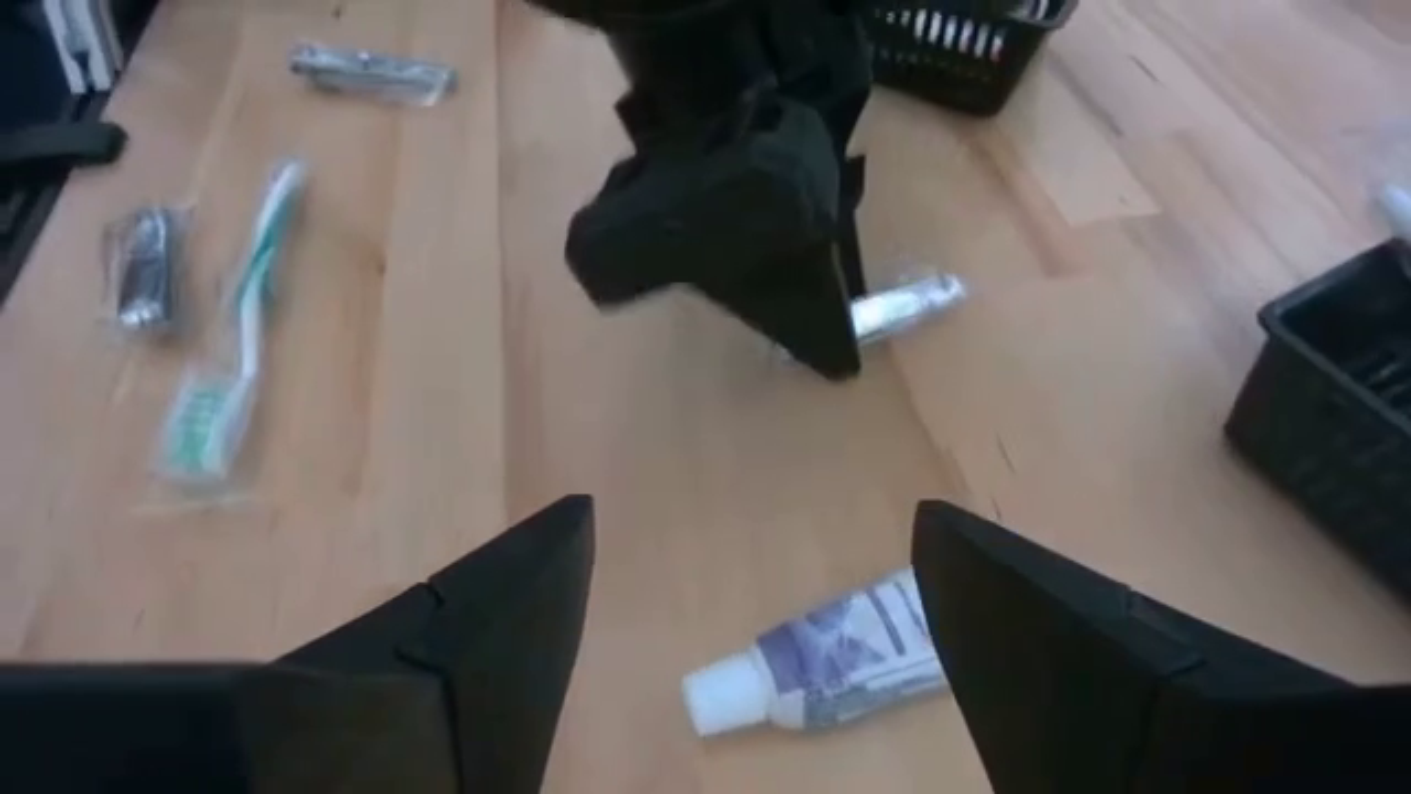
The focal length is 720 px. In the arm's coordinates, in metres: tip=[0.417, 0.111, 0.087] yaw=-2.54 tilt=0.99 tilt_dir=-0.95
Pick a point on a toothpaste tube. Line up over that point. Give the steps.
Toothpaste tube: at (821, 658)
Spot straight below the gripper: (755, 670)
Error right in the image ≈ 0.015 m
Error up in the image ≈ 0.003 m
Image right, in the arm's axes = (cos(yaw), sin(yaw)) = (cos(-2.54), sin(-2.54)) = (-0.824, -0.566)
Image up, in the arm's axes = (-sin(yaw), cos(yaw)) = (0.566, -0.824)
Move = error right × image right + error up × image up = 0.015 × (-0.824, -0.566) + 0.003 × (0.566, -0.824) = (-0.011, -0.011) m
Target = tip + move = (0.417, 0.111) + (-0.011, -0.011) = (0.406, 0.100) m
Distance to move = √((-0.011)² + (-0.011)²) = 0.016 m
Lined up to begin with (within 0.02 m)? 0.016 < 0.02, so yes
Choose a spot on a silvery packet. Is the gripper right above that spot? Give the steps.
Silvery packet: at (905, 307)
Spot straight below the gripper: (755, 670)
Error right in the image ≈ 0.059 m
Error up in the image ≈ 0.128 m
Image right, in the arm's axes = (cos(yaw), sin(yaw)) = (cos(-2.54), sin(-2.54)) = (-0.824, -0.566)
Image up, in the arm's axes = (-sin(yaw), cos(yaw)) = (0.566, -0.824)
Move = error right × image right + error up × image up = 0.059 × (-0.824, -0.566) + 0.128 × (0.566, -0.824) = (0.024, -0.139) m
Target = tip + move = (0.417, 0.111) + (0.024, -0.139) = (0.441, -0.028) m
Distance to move = √(0.024² + (-0.139)²) = 0.141 m
Lined up (within 0.02 m)? 0.141 ≥ 0.02, so no
